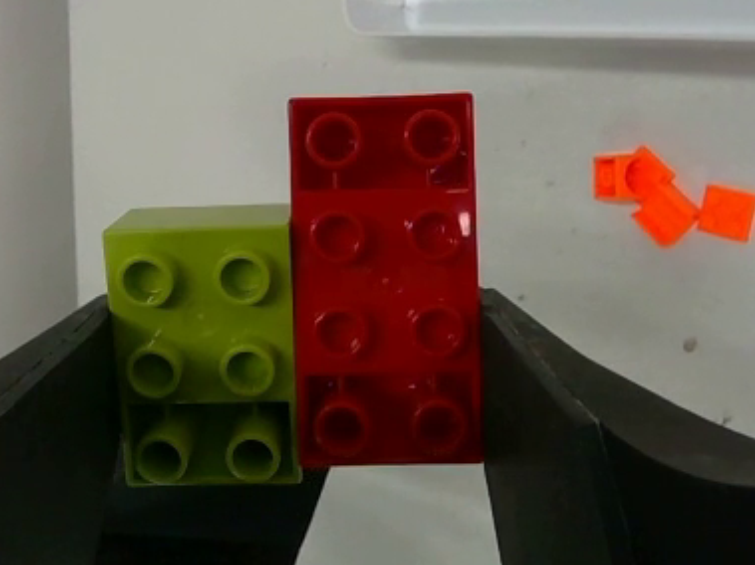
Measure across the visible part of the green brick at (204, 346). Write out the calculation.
Real size ~ 3.0 cm
Opposite edges: (117, 350), (292, 342)
Size in the image = sqrt((292 - 117)**2 + (350 - 342)**2) = 175 px
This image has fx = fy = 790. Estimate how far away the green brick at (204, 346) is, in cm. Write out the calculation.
Depth = focal length * real size / size in the image = 790 * 3.0 / 175 = 13.5 cm
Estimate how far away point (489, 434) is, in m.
0.127
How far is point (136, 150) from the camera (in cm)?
57.4
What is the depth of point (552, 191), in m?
0.307
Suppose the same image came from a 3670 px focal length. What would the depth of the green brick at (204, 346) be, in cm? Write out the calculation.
Depth = focal length * real size / size in the image = 3670 * 3.0 / 175 = 62.9 cm
